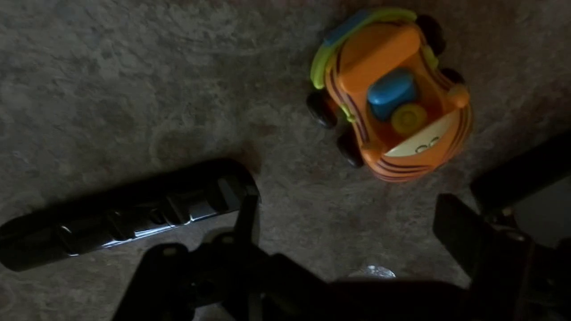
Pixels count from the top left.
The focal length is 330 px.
Measured from the camera, the orange toy car at [390, 96] is 7.4 inches away.
The depth of the surface at [296, 83] is 9.4 inches.
Of the pair the surface at [469, 238] and the surface at [404, 69], the one farther out is the surface at [404, 69].
distance from the surface at [404, 69] to the orange toy car at [390, 96] is roughly 0.7 inches
